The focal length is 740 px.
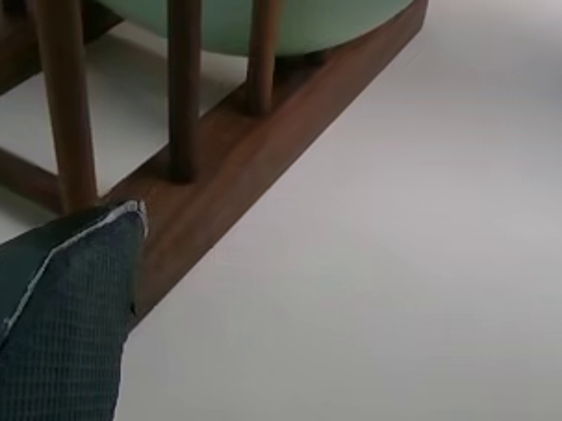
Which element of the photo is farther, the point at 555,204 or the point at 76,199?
the point at 555,204

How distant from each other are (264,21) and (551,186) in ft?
0.371

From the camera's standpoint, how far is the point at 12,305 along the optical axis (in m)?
0.069

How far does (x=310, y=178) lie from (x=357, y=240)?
0.029 m

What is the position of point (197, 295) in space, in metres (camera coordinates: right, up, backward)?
(-0.022, -0.022, -0.196)

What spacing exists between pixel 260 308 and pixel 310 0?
0.088 m

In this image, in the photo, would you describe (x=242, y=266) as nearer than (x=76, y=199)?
No

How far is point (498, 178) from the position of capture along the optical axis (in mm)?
243

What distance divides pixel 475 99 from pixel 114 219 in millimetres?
212

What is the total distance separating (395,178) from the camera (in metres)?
0.238

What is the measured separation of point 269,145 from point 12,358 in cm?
15.8

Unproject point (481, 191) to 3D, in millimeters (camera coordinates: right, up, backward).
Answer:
(66, 6, -238)

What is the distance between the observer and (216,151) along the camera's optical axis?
212mm

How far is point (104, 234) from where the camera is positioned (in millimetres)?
90

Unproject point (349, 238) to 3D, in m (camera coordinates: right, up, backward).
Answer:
(0.020, -0.008, -0.217)

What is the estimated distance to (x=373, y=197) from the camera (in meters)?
0.231

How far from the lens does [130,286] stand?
0.098m

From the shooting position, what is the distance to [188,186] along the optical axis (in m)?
0.199

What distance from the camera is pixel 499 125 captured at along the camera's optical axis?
26.6 cm

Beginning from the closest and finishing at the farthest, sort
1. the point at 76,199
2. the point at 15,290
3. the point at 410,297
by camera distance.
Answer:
the point at 15,290 < the point at 76,199 < the point at 410,297

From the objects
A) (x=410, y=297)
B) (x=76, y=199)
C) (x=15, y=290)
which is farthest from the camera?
(x=410, y=297)

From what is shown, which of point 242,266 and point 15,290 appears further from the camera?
point 242,266

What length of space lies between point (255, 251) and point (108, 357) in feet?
0.395
